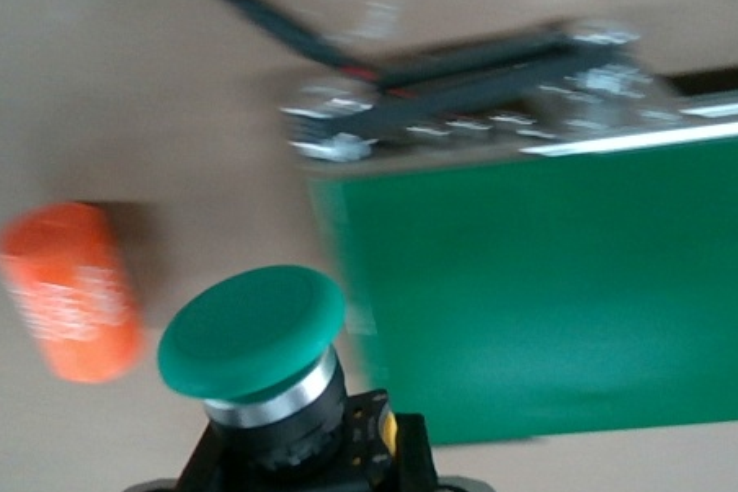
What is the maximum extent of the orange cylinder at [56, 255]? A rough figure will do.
I'd say 9 centimetres.
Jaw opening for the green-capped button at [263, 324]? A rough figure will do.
Just about 4 centimetres.
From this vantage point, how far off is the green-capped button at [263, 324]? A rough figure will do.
Around 13 centimetres.
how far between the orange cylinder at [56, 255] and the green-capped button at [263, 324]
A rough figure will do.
Roughly 19 centimetres in a straight line.
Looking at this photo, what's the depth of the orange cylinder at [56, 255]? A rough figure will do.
Approximately 28 centimetres.
